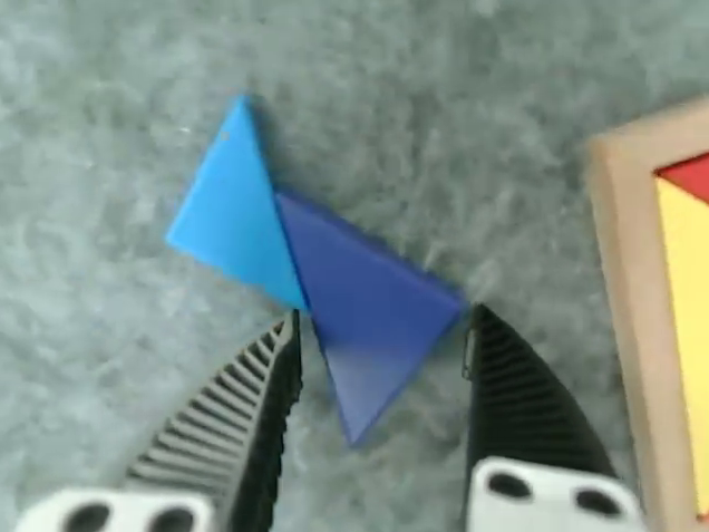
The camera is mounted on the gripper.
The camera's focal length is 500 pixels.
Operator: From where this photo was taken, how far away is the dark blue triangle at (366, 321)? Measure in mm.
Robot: About 117 mm.
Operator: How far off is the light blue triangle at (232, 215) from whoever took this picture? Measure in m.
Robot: 0.108 m.
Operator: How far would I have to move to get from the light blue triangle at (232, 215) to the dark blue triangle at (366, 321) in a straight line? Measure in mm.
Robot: Just about 38 mm.
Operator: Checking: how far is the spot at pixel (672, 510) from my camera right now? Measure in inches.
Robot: Estimated at 5.3 in.
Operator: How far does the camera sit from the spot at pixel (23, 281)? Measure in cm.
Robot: Roughly 11.7 cm from the viewpoint.
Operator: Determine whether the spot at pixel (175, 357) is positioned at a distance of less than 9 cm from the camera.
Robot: No
